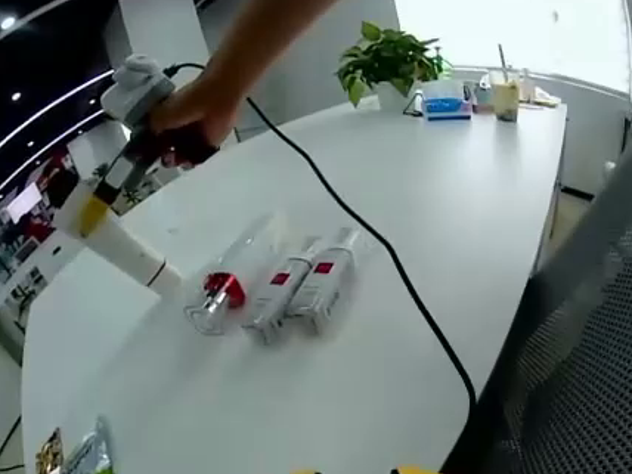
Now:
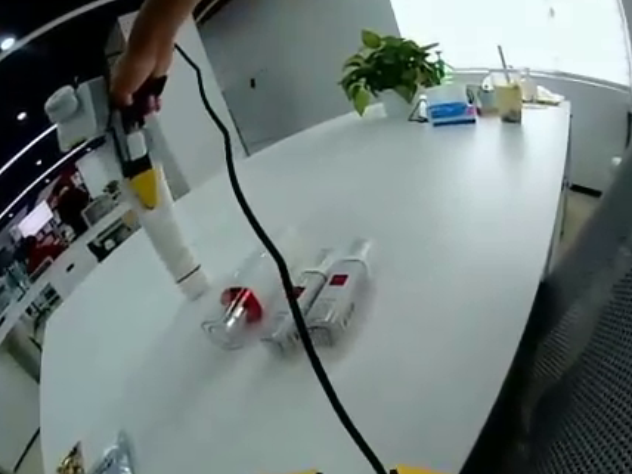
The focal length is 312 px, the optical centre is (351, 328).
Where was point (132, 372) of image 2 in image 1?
[112, 357]
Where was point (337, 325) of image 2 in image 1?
[321, 313]
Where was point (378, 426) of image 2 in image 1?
[359, 417]
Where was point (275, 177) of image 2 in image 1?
[265, 165]
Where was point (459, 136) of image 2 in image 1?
[454, 132]
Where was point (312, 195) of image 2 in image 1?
[301, 183]
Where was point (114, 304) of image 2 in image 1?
[98, 288]
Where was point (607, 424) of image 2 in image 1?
[594, 424]
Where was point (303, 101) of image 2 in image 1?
[298, 90]
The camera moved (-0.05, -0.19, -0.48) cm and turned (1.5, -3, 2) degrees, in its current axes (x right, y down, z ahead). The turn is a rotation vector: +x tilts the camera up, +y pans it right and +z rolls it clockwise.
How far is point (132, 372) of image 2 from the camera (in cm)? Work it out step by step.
Match in image 1: (112, 357)
Lens distortion: too large to triangulate
Estimated depth: about 31.4 cm
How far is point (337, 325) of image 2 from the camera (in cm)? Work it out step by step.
Match in image 1: (321, 313)
Lens distortion: small
Corrected for the turn = (321, 313) rotated by (-1.5, 3, -2) degrees = (337, 322)
Disparity in y = 322 - 325 = -3 px, too small to triangulate
Estimated depth: about 24.8 cm
